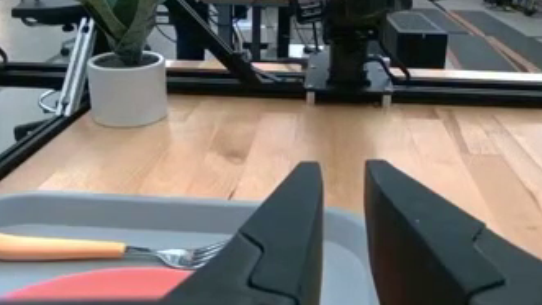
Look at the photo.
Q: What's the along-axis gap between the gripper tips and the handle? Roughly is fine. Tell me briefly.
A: Around 231 millimetres to go.
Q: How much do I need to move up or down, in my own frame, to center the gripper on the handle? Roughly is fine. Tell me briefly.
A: Roughly 191 millimetres down.
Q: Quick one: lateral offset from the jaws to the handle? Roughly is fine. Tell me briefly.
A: Estimate: 228 millimetres left.
